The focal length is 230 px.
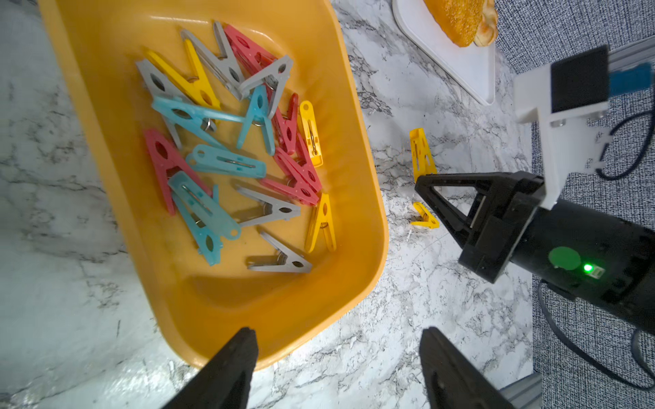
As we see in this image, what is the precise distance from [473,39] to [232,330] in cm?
53.8

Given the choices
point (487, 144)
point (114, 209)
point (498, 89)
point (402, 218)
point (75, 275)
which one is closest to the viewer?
point (114, 209)

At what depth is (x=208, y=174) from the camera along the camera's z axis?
0.176 meters

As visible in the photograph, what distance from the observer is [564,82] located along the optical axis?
137mm

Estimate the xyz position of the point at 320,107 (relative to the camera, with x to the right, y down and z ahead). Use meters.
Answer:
(-0.012, -0.087, 0.212)

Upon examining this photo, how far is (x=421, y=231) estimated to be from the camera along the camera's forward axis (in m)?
0.325

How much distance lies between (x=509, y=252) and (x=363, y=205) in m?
0.110

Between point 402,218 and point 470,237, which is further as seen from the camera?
point 402,218

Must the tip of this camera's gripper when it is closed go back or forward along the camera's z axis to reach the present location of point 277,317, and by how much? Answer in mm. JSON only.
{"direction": "forward", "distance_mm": 75}

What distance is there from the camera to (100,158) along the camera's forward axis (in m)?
0.099

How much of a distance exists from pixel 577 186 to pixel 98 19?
0.864 m

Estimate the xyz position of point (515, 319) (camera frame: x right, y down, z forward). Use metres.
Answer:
(0.394, 0.227, 0.495)

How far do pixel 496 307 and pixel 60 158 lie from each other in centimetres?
61.1

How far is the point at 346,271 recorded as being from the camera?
0.204 metres

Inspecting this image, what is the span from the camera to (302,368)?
0.213 meters

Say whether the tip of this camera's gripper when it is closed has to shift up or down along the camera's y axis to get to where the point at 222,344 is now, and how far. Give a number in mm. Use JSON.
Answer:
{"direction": "down", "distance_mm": 26}

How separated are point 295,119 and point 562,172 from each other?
0.201 m

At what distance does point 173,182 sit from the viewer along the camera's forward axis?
152 mm

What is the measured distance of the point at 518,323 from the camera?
19.78 inches

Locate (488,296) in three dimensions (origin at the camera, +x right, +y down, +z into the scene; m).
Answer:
(0.291, 0.155, 0.429)

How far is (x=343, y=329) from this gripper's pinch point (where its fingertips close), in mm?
163

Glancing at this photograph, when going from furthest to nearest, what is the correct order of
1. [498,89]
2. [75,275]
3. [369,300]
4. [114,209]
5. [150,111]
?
[498,89], [369,300], [150,111], [75,275], [114,209]

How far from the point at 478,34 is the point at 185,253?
586 mm

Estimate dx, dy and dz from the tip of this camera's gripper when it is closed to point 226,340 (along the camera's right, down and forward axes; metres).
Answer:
(-0.068, 0.028, 0.050)

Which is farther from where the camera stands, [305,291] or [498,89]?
[498,89]

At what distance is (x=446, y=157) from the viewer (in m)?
0.371

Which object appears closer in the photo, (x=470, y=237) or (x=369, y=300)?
(x=470, y=237)
